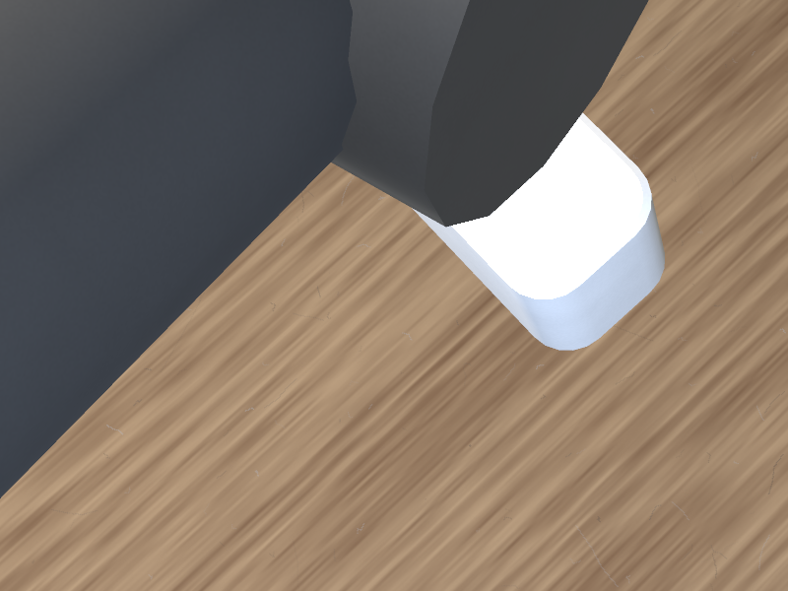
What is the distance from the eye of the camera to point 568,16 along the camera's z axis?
38.9 cm

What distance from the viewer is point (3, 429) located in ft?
1.008

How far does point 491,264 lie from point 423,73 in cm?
15.4

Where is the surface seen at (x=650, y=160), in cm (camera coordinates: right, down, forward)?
(14.3, -7.5, 110.9)

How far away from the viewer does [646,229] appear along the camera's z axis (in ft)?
1.632

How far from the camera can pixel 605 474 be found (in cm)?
102.8

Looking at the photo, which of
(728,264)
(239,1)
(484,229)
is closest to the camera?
(239,1)

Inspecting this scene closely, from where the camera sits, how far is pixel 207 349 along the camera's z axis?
3.529 feet

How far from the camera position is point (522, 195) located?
0.499 meters

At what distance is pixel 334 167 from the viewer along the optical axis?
3.678 feet

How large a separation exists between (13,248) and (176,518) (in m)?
0.743

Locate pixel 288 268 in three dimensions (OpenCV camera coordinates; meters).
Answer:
(-0.058, -0.015, 1.094)

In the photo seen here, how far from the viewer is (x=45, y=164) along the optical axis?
0.307m

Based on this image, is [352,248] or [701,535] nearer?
[701,535]

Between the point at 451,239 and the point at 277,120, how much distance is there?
0.193 meters

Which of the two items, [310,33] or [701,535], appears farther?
[701,535]

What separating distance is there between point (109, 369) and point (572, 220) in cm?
18.9

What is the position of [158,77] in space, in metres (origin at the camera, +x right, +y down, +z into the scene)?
(-0.038, -0.035, 0.322)

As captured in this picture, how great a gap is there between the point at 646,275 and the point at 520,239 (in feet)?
0.154

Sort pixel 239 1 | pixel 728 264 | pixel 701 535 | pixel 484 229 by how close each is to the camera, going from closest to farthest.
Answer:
pixel 239 1 → pixel 484 229 → pixel 701 535 → pixel 728 264

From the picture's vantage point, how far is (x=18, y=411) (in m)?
0.309

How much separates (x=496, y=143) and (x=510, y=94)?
0.039 ft
